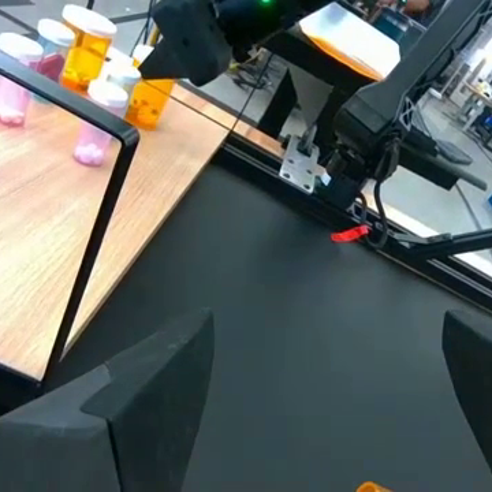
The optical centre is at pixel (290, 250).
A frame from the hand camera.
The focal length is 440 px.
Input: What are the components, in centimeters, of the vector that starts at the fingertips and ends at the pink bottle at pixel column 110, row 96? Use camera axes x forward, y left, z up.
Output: (20.6, 14.0, 12.9)
